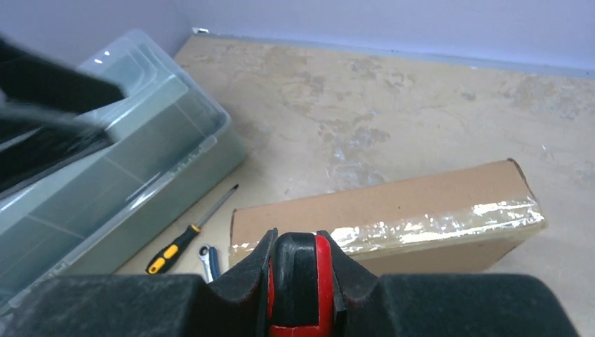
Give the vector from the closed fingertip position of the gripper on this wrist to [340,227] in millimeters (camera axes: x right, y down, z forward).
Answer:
(34, 21, 118)

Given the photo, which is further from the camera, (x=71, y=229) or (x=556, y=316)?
(x=71, y=229)

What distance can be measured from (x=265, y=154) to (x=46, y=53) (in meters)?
0.472

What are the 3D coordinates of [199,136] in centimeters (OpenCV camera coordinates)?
(-15.2, -5.3, 44.7)

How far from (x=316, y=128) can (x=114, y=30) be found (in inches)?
20.61

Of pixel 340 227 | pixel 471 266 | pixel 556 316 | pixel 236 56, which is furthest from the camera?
pixel 236 56

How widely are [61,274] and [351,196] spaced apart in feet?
1.374

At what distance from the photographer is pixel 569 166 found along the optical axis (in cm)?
41.5

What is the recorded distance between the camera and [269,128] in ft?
1.923

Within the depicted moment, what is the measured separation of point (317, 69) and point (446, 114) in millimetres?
272

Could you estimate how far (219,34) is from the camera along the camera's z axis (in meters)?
0.824

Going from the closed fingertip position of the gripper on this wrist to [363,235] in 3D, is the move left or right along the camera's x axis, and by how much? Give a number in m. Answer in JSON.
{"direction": "right", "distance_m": 0.053}

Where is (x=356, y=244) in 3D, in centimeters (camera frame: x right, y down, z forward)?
(4.4, 6.0, 25.4)

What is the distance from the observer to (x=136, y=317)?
0.031 metres

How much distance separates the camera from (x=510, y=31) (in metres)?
0.495

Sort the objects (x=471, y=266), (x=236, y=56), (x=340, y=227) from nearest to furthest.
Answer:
(x=340, y=227) < (x=471, y=266) < (x=236, y=56)

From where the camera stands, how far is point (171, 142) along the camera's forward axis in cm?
42.6

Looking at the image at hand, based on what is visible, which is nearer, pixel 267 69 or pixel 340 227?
pixel 340 227

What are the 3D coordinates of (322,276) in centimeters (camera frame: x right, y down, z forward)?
(0.5, 2.9, 8.4)

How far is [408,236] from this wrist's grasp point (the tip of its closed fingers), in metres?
0.133

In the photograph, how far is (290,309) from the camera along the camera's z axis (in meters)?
0.084

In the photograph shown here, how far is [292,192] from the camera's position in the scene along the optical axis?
1.657 ft

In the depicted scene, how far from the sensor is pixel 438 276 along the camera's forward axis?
0.112 feet

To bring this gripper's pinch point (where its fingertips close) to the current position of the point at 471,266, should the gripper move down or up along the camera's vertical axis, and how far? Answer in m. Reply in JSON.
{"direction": "down", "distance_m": 0.074}

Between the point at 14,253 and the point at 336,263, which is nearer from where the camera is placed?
the point at 336,263

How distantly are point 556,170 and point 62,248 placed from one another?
0.689m

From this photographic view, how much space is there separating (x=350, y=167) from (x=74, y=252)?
419 millimetres
